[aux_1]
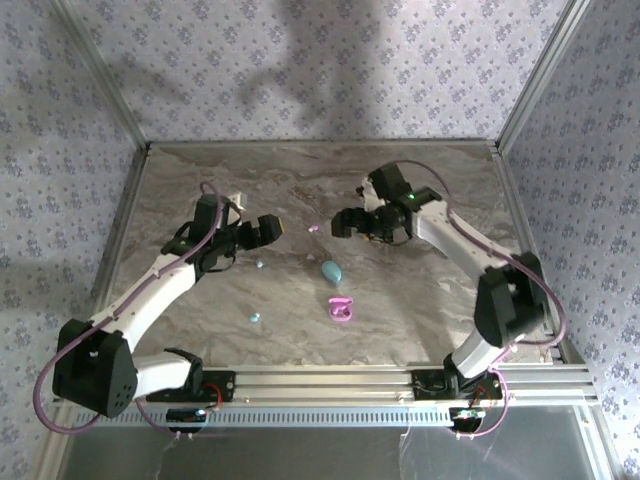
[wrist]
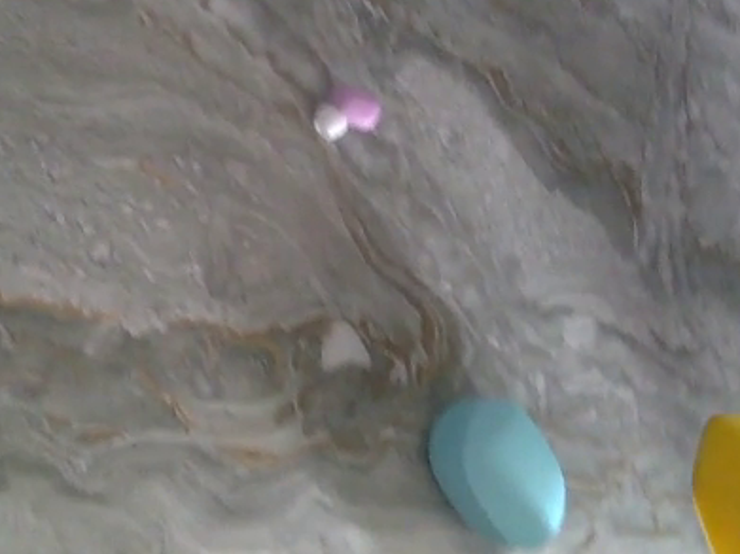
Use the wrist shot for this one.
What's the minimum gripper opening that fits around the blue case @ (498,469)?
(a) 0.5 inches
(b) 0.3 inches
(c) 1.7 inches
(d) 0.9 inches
c
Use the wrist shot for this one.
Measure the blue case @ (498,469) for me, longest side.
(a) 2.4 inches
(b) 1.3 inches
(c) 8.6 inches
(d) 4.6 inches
a
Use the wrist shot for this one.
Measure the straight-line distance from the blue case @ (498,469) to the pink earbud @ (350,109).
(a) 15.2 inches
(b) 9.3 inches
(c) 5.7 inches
c
